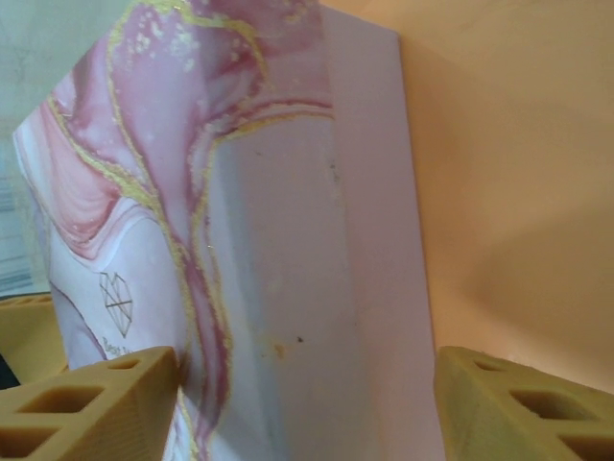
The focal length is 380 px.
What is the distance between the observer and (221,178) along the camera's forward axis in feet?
0.210

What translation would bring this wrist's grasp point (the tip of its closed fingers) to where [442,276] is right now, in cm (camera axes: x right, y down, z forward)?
(4.1, -1.9, 2.1)

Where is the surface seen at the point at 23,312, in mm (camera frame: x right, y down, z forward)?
(-146, 44, 195)

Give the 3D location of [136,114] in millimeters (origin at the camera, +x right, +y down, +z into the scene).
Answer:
(-35, -24, 79)

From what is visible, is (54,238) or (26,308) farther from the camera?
(26,308)

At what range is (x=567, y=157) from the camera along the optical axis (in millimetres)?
88

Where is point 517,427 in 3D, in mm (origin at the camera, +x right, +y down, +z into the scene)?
(34, 32, 60)

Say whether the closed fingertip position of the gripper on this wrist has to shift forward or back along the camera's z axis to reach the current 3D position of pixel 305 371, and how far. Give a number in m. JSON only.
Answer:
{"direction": "back", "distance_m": 0.022}

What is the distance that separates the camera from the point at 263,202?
65 millimetres

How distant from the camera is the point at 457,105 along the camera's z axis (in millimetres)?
102

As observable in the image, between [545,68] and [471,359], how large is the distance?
0.227 ft

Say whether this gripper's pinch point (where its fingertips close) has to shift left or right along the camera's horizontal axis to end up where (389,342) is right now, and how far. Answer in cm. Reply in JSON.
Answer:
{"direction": "right", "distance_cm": 2.0}

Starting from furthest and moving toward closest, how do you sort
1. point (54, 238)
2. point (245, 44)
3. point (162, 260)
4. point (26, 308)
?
point (26, 308), point (54, 238), point (162, 260), point (245, 44)

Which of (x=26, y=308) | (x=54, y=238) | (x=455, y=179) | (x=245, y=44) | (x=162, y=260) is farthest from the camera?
(x=26, y=308)

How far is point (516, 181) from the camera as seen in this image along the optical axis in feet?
0.316

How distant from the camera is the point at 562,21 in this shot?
0.084m

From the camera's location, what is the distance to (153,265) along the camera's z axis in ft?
0.294

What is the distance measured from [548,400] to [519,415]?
0.015 meters

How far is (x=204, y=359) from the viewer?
8.0 cm

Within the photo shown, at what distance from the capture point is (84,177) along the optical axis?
0.361 ft

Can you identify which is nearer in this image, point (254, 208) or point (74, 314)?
point (254, 208)

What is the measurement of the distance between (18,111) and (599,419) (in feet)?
1.750

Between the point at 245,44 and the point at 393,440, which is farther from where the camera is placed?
the point at 393,440

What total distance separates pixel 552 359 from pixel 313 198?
8.0cm

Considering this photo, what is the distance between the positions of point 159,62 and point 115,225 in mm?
50

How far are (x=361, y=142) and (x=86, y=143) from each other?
0.247 ft

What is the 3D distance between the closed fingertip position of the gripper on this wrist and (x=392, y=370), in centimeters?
2.1
